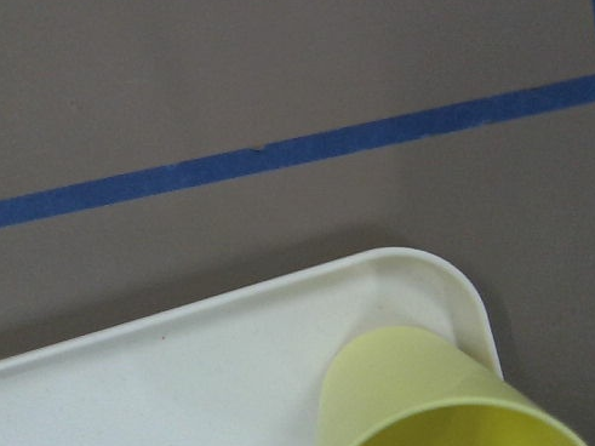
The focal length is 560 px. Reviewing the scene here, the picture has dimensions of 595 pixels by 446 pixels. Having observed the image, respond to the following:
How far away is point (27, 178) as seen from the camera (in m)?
0.206

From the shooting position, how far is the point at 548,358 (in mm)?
221

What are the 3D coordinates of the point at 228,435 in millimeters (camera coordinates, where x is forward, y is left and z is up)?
(221, 27, -83)

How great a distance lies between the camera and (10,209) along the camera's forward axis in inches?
8.17

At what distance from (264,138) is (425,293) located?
3.30 inches

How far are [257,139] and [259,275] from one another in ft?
0.167

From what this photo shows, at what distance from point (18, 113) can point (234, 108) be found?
0.078 m

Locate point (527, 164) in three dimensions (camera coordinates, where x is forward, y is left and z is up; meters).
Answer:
(0.210, -0.085, 0.022)

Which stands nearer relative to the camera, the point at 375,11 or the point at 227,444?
the point at 375,11

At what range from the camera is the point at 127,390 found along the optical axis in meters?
0.217

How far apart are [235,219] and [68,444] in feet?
0.363

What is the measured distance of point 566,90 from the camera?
20.7 cm

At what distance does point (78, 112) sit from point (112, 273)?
0.199ft

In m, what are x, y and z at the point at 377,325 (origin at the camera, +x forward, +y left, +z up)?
(0.216, -0.031, -0.039)

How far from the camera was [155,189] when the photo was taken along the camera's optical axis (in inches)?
8.19

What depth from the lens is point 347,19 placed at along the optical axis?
7.92 inches

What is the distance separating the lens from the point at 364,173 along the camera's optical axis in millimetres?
209

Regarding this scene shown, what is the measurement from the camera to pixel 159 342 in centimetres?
21.5

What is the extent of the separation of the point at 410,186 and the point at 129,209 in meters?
0.105
